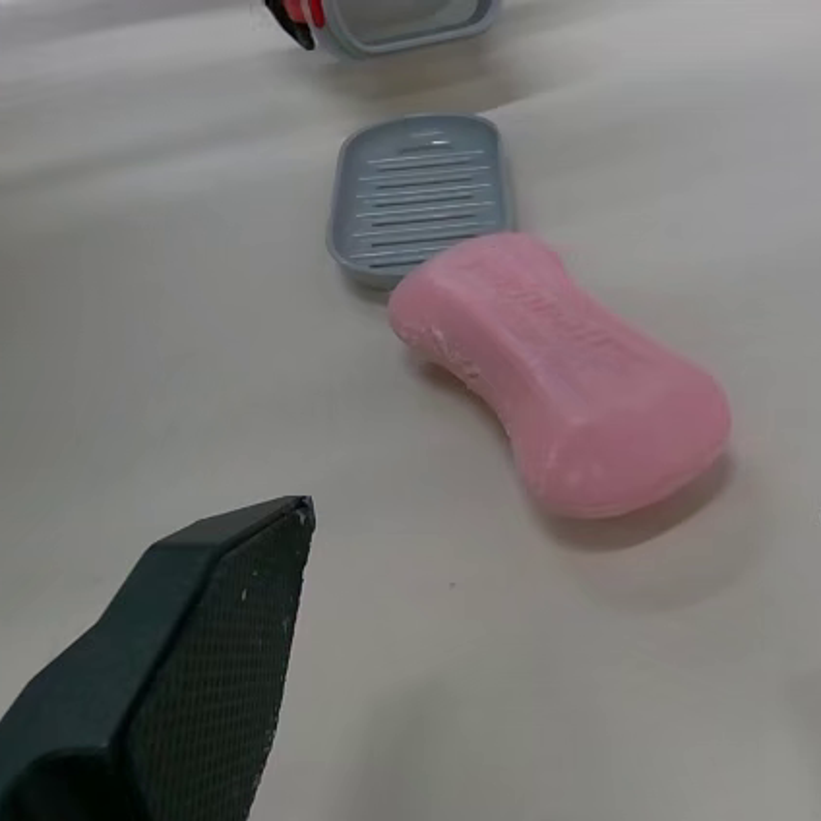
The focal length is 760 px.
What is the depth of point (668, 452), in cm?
14.8
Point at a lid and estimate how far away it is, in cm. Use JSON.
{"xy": [423, 184], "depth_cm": 23.8}
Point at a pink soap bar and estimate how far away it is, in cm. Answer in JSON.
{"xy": [610, 421], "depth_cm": 14.9}
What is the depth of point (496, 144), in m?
0.246
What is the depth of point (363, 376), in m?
0.191
